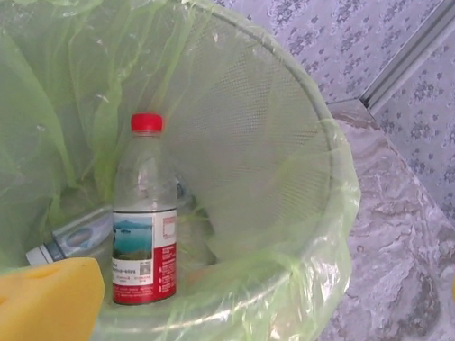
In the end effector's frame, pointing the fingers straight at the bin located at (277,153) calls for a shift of 0.001 m to the right and 0.086 m down.
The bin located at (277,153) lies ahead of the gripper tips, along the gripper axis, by 0.242 m.
